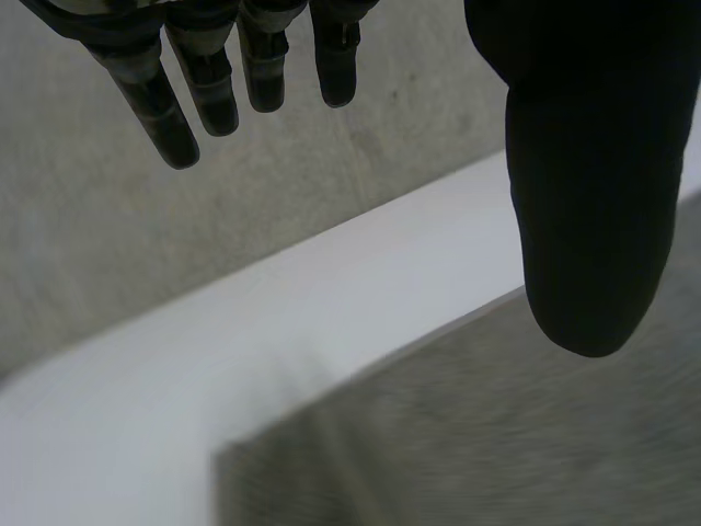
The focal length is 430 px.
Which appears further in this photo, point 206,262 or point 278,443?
point 206,262

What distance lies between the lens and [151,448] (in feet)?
1.137

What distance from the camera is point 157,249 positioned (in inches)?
23.29

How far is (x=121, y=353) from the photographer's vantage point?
1.702 ft

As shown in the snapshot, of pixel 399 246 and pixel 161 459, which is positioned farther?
pixel 399 246

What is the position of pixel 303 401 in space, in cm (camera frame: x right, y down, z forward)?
(-3.8, 10.7, 33.9)

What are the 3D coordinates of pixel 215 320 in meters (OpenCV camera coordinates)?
(-0.165, 0.065, 0.519)

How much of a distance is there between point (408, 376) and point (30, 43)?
54.7 centimetres

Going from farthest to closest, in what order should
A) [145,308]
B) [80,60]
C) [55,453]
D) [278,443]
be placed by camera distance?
[145,308]
[80,60]
[55,453]
[278,443]

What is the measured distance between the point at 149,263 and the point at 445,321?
0.426 meters

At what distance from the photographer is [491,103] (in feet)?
2.388

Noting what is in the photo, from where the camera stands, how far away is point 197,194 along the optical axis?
592mm

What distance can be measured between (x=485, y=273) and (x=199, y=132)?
0.410m

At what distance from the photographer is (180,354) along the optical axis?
47.2 cm

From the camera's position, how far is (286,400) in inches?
13.69

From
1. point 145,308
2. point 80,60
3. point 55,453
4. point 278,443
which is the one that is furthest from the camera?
point 145,308

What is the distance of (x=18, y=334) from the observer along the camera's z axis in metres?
0.557

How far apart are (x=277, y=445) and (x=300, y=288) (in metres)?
0.236

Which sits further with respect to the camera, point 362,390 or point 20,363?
point 20,363

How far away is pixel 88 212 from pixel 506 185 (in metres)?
0.561

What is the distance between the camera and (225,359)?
1.420 ft

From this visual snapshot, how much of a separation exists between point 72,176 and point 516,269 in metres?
0.530

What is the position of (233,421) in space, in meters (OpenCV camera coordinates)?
(-0.095, 0.125, 0.345)
